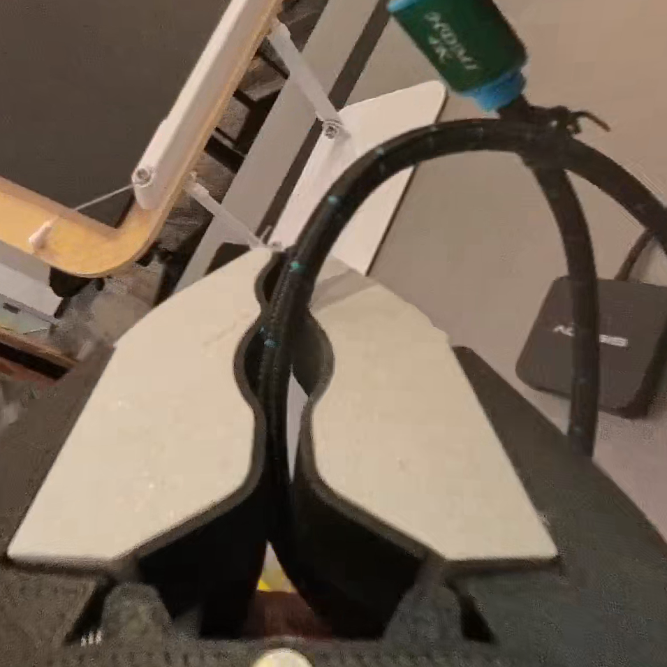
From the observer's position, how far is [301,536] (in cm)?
8.0

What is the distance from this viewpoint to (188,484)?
7.1 centimetres

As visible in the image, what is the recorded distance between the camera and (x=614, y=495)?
0.245 feet

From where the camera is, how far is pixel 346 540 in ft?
0.231

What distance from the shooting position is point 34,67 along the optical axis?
0.390 metres

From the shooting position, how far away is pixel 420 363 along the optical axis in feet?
0.305

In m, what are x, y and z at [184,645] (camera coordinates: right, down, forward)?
(-0.014, 0.029, 0.053)

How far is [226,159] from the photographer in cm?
217.5

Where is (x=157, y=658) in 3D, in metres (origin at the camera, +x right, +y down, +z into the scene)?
(-0.017, 0.029, 0.052)

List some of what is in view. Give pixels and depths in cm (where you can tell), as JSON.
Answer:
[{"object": "black braided HDMI cable", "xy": [348, 180]}, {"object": "black square switch", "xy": [633, 316], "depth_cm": 26.8}]

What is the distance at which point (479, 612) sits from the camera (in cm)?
6.2
